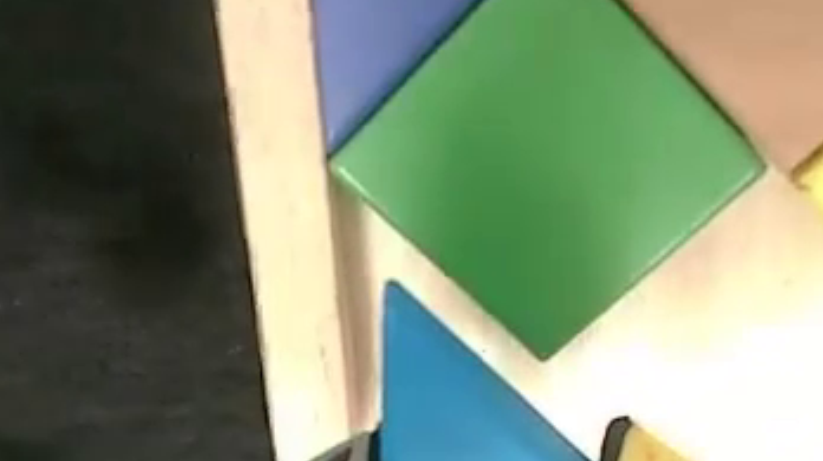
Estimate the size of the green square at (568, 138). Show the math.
Actual size ≈ 3.6 cm
Opposite edges: (440, 267), (659, 48)
Size in the image = √((659 - 440)² + (267 - 48)²) = 310 px
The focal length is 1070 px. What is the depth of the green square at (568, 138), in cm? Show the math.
Distance from the camera = focal length · actual size / size in the image = 1070 · 3.6 / 310 = 12.4 cm
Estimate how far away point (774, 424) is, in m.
0.141
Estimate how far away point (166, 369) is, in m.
0.142
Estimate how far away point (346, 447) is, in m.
0.119
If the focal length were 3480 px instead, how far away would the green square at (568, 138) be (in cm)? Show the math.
Distance from the camera = focal length · actual size / size in the image = 3480 · 3.6 / 310 = 40.4 cm
